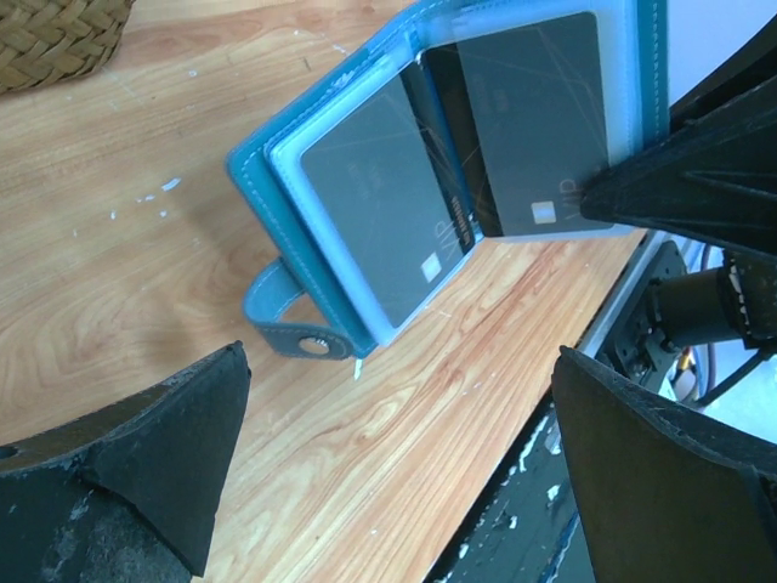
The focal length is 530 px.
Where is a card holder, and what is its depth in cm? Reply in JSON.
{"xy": [376, 203], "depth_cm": 17.9}
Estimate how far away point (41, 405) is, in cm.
16.6
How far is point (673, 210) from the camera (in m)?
0.184
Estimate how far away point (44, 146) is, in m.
0.182
